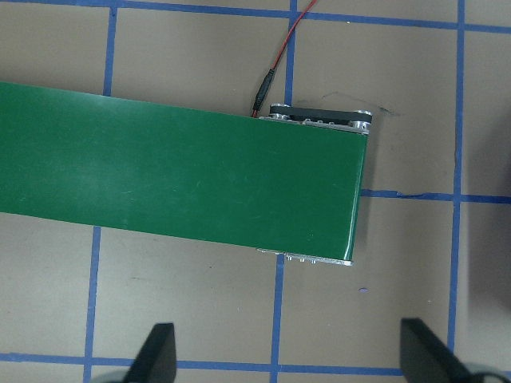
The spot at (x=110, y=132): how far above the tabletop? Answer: It's 6.9cm up.
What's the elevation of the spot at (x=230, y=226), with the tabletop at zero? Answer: Its height is 7.0cm.
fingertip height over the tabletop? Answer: The drop is 33.7cm.
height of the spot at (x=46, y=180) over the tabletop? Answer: Its height is 6.8cm.
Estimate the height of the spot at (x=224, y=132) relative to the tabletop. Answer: It's 7.0cm up.
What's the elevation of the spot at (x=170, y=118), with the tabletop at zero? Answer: Its height is 6.9cm.
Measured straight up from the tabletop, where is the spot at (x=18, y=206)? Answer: Its height is 7.0cm.
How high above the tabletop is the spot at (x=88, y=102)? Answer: Its height is 6.9cm.
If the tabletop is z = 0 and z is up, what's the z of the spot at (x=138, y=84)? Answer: It's 0.0cm up.
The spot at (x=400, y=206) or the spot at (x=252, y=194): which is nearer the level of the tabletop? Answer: It's the spot at (x=400, y=206).
